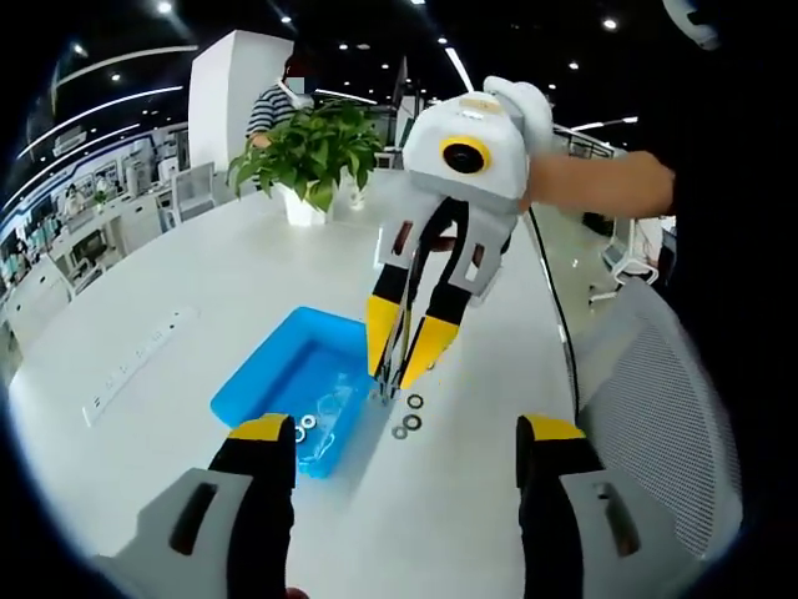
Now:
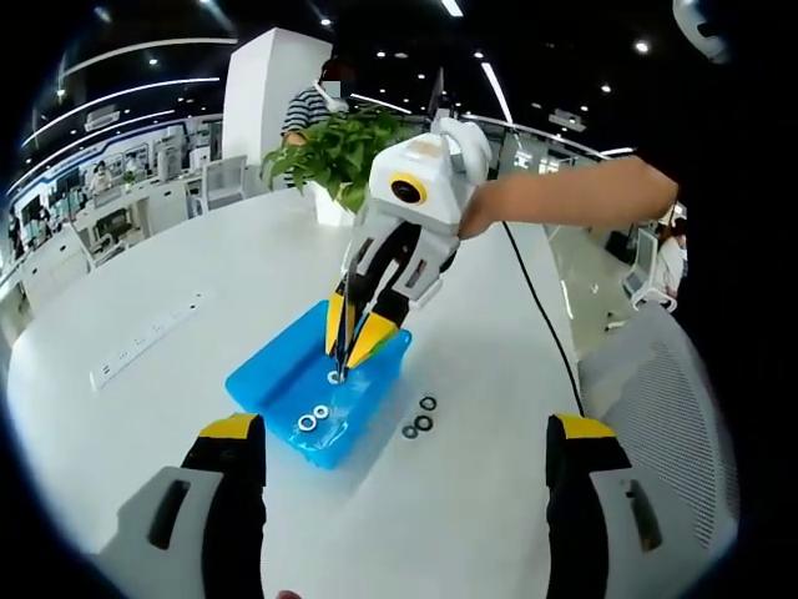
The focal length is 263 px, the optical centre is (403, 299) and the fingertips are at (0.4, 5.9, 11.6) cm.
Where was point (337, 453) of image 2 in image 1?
[329, 462]
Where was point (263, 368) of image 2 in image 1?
[246, 385]
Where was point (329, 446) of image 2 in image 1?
[321, 455]
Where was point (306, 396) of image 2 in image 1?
[291, 407]
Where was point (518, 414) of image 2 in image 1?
[507, 405]
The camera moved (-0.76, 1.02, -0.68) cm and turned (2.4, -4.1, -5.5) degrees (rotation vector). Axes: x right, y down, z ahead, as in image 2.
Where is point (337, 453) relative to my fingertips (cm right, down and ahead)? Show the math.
Match in image 1: (329, 462)
Lens distortion: too large to triangulate
Depth by eye: about 18.7 cm
Right of the camera: about -5.5 cm
Down from the camera: about 12.8 cm
Offset = (right, down, depth) - fingertips = (-5.5, 12.8, 18.7) - (0.4, 5.9, 11.6) = (-5.9, 6.9, 7.1) cm
Would closing now pinch that exact spot? no
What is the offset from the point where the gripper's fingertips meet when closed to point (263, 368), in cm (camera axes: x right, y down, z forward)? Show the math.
Match in image 1: (246, 385)
Lens distortion: too large to triangulate
Depth by eye: about 23.4 cm
Right of the camera: about -14.2 cm
Down from the camera: about 7.0 cm
Offset = (right, down, depth) - fingertips = (-14.2, 7.0, 23.4) - (0.4, 5.9, 11.6) = (-14.6, 1.1, 11.8) cm
Would closing now pinch that exact spot? no
